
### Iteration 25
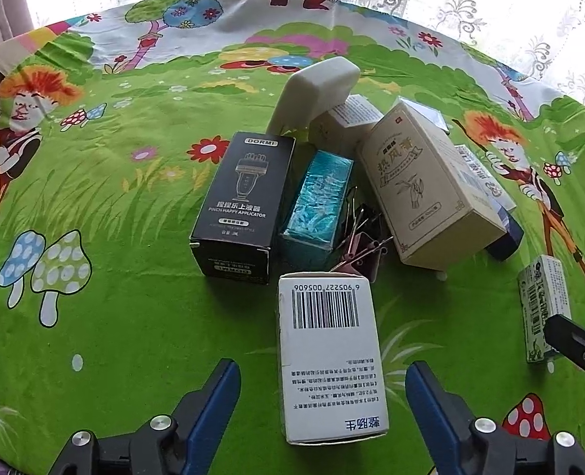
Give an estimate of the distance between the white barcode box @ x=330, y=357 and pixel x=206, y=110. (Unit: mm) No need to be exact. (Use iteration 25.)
The distance is about 243mm.
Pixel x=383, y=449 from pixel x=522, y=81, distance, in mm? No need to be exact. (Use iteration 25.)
Just about 619mm.

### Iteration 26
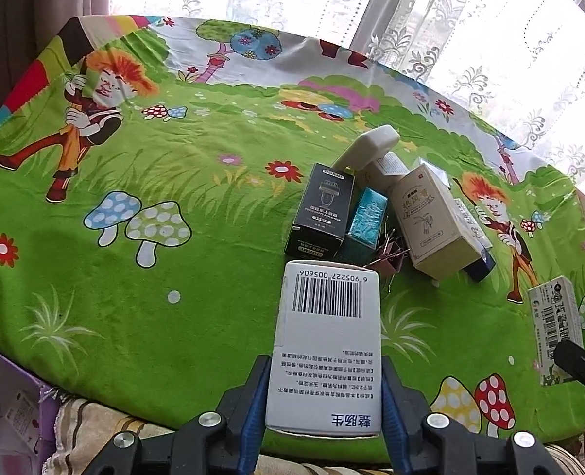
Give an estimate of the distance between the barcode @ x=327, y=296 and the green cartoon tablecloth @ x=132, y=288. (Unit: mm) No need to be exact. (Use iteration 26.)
Roughly 155mm in a straight line.
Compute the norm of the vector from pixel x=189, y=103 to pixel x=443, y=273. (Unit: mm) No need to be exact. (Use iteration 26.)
Somewhere around 376mm.
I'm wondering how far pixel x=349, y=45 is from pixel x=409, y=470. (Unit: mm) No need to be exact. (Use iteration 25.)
About 477mm apart.
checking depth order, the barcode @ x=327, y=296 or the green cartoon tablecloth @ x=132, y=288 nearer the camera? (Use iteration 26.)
Going with the barcode.
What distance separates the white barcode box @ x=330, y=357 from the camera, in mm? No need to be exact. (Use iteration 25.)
That's 107mm.
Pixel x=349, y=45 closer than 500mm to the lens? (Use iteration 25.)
Yes.
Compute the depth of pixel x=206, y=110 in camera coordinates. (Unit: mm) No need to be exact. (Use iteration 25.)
Pixel x=206, y=110 sits about 256mm away.
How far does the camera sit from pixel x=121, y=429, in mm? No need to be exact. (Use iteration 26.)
Its depth is about 121mm.
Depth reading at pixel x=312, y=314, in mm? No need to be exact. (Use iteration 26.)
Maybe 105mm.
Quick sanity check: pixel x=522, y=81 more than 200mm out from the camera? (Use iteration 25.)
Yes.
